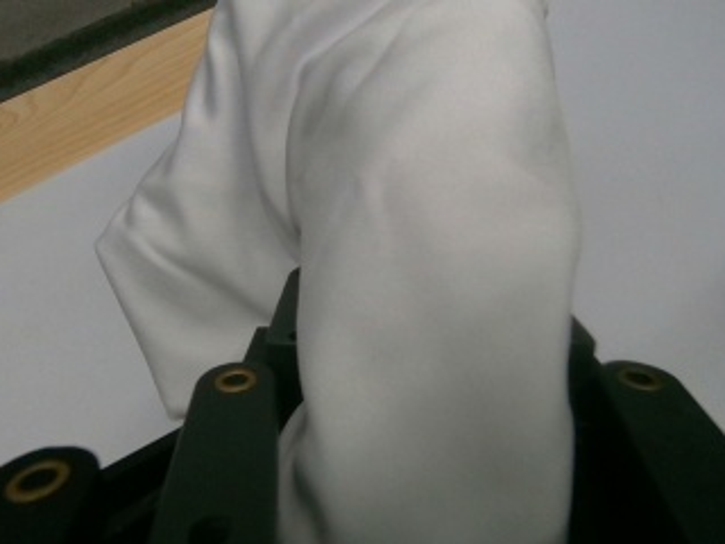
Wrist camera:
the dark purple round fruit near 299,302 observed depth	dark purple round fruit not visible
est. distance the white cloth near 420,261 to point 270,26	8.5 centimetres
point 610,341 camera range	25.9 centimetres
